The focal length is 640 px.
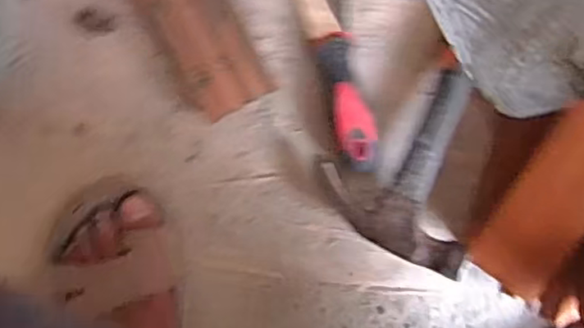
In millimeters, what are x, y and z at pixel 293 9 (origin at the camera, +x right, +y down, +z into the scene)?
(1, -119, 482)

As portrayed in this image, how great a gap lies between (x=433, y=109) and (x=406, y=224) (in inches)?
3.56

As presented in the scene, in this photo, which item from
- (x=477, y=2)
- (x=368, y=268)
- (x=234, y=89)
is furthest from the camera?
(x=368, y=268)

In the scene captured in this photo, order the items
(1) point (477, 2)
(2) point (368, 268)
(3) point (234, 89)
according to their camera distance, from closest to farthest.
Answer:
(1) point (477, 2) < (3) point (234, 89) < (2) point (368, 268)

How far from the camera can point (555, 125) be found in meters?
0.453

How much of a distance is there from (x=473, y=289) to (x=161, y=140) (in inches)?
11.47

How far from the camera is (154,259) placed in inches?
19.81

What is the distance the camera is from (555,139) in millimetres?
454

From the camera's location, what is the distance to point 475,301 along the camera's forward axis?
0.554 metres

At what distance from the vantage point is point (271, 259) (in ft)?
1.754

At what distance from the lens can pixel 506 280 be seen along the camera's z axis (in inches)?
19.74

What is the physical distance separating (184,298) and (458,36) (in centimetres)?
34.6

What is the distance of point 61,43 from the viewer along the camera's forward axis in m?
0.488

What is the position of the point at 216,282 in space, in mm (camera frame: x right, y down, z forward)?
(-63, 98, 541)

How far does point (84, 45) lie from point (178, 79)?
78mm

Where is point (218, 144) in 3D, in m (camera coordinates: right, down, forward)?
(-0.059, -0.016, 0.516)

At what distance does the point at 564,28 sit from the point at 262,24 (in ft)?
0.829

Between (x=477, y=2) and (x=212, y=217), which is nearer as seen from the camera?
(x=477, y=2)

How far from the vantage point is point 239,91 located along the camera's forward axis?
0.486 meters

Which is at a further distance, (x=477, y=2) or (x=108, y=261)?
(x=108, y=261)

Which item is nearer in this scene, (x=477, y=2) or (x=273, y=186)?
(x=477, y=2)

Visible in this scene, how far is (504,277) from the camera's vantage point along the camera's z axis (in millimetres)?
501

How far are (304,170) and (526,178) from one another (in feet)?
0.556
